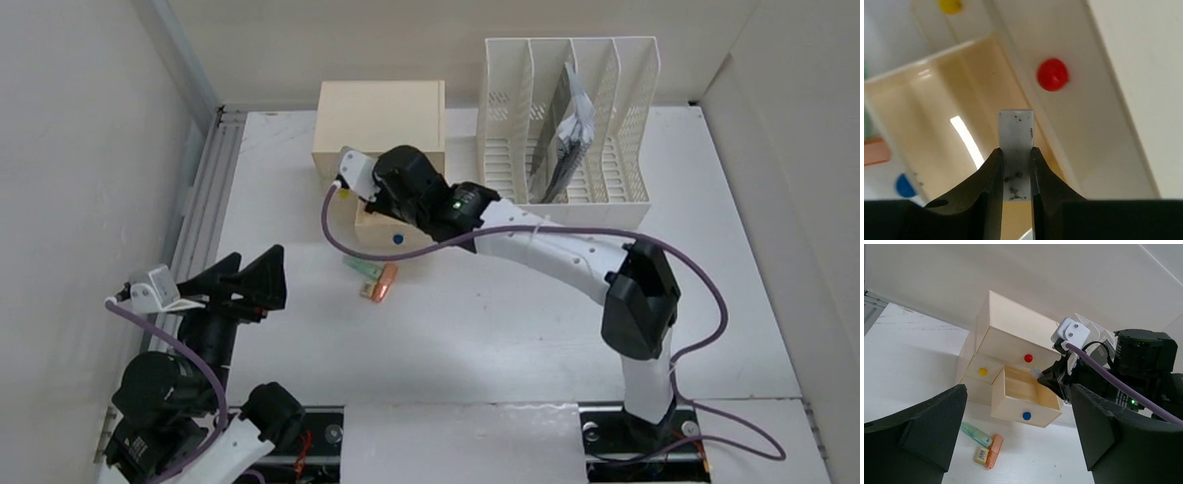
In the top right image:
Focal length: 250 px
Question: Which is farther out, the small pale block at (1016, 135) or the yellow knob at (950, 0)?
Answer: yellow knob

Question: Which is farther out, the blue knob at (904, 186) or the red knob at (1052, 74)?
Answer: blue knob

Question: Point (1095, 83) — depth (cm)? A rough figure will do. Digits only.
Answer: 13

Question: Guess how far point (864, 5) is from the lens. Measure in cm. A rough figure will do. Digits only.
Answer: 27

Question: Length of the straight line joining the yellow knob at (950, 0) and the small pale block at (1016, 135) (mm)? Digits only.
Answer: 123

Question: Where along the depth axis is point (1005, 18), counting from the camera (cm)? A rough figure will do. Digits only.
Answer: 16

